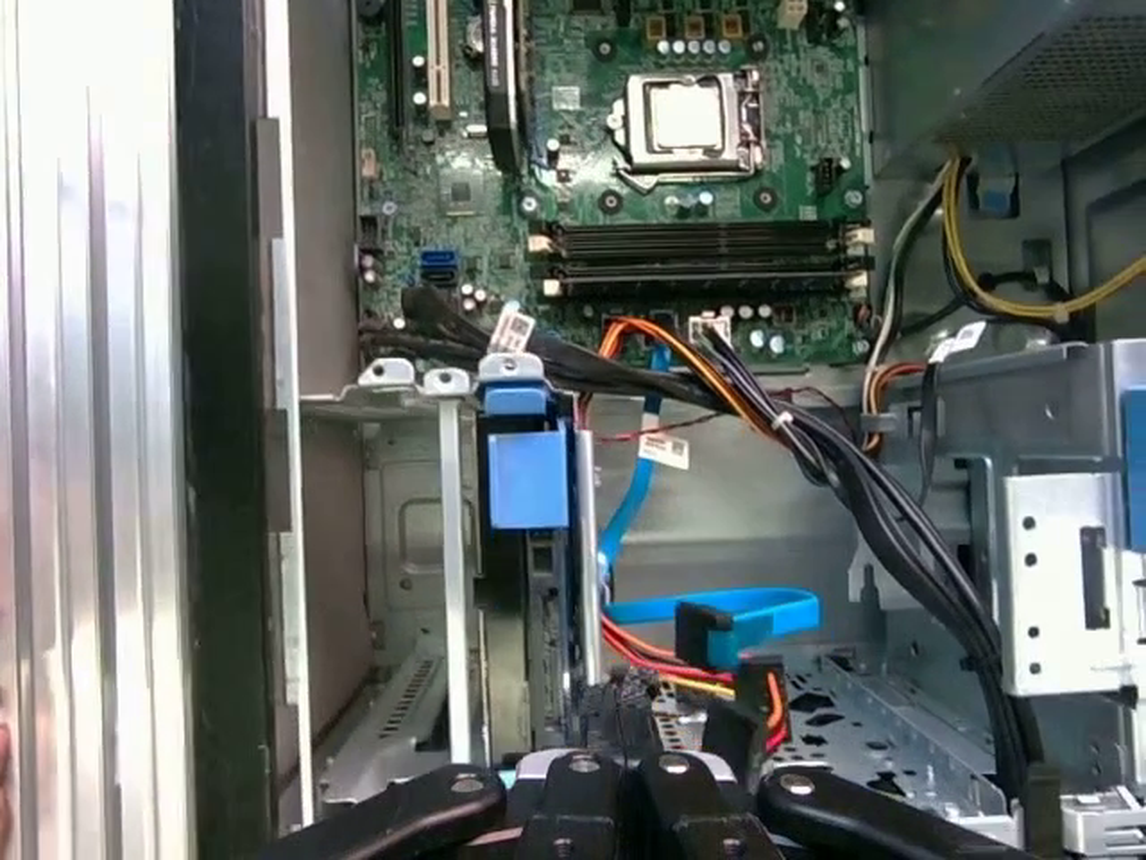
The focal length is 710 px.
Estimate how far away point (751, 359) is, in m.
0.342
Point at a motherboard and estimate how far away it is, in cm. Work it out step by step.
Position in the image: (586, 162)
Edges: (359, 183), (865, 183)
Span in the image = 865 - 359 = 506 px
Real span ≈ 24.4 cm
Distance from the camera = focal length · real span / span in the image = 710 · 24.4 / 506 = 34.2 cm
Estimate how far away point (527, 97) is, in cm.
29.4
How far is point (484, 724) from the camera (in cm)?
20.0
